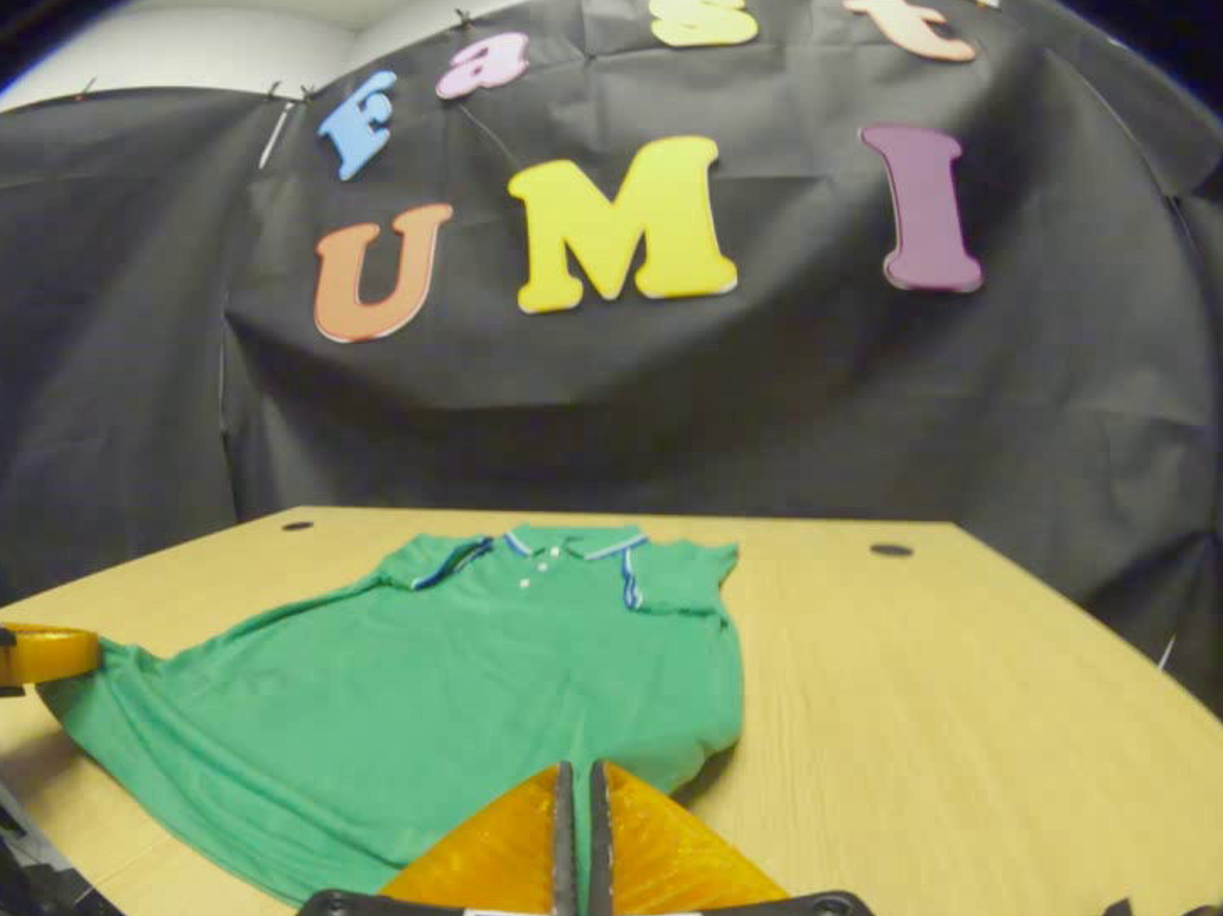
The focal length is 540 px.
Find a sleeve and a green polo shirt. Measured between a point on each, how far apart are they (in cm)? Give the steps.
Sleeve: pixel (677, 572), depth ≈ 51.8 cm
Green polo shirt: pixel (527, 648), depth ≈ 39.7 cm
Offset across the image ≈ 14.4 cm
Depth offset = 51.8 - 39.7 = 12.1 cm
Straight-line distance = √(offset across the image² + depth offset²) = √(14.4² + 12.1²) = 18.8 cm
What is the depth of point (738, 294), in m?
0.660
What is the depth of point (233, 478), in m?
0.994
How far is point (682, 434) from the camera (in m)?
0.769
